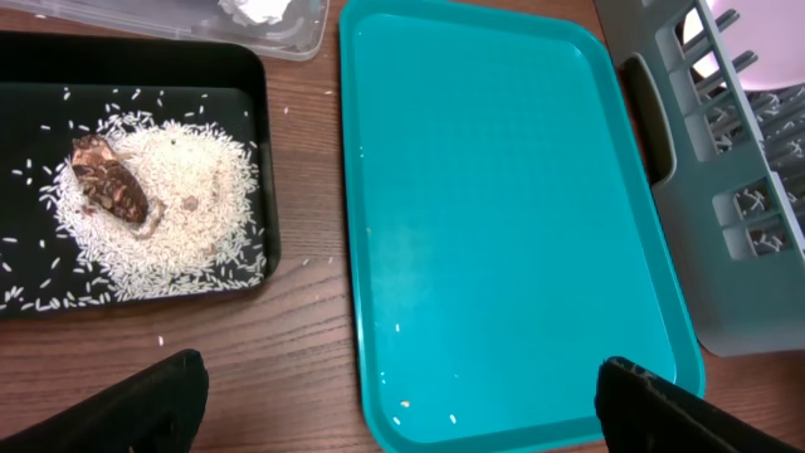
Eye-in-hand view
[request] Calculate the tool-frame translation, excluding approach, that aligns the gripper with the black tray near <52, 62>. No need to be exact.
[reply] You'd move 24 centimetres left and 5 centimetres up.
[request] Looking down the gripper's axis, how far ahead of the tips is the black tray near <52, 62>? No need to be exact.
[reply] Estimated 23 centimetres.
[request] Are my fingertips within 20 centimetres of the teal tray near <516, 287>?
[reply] no
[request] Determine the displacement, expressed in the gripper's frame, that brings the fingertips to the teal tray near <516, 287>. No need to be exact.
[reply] It's 10 centimetres right, 12 centimetres down and 22 centimetres forward in the gripper's frame.
